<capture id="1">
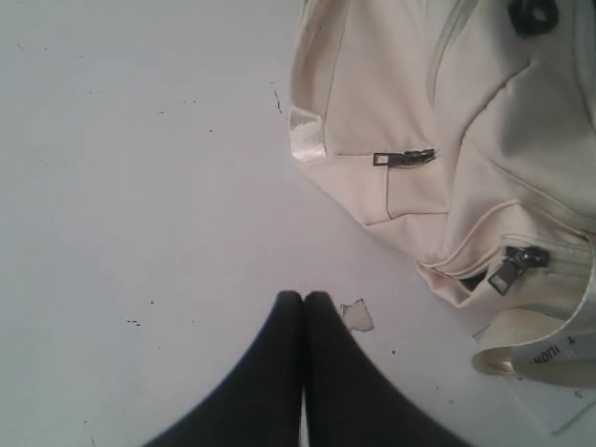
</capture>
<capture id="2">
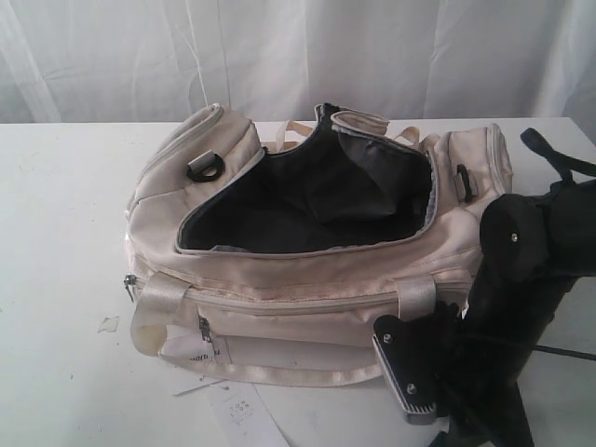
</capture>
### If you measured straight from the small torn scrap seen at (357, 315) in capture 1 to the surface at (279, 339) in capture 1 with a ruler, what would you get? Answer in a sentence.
The direct distance between the small torn scrap seen at (357, 315) in capture 1 and the surface at (279, 339) in capture 1 works out to 180 mm.

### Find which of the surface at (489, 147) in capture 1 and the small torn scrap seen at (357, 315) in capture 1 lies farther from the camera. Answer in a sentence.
As for the surface at (489, 147) in capture 1 and the small torn scrap seen at (357, 315) in capture 1, the farther away is the small torn scrap seen at (357, 315) in capture 1.

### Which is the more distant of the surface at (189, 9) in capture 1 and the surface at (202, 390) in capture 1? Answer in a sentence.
Comparing the surface at (202, 390) in capture 1 and the surface at (189, 9) in capture 1, the more distant object is the surface at (189, 9) in capture 1.

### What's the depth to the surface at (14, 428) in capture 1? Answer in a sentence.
The surface at (14, 428) in capture 1 appears at a camera distance of 223 mm.

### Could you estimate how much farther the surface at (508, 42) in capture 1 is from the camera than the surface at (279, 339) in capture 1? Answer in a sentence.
The surface at (508, 42) in capture 1 sits deeper in the scene than the surface at (279, 339) in capture 1, by 98 mm.

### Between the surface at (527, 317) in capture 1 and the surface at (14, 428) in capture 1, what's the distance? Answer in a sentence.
The 3D distance between the surface at (527, 317) in capture 1 and the surface at (14, 428) in capture 1 comes to 245 mm.

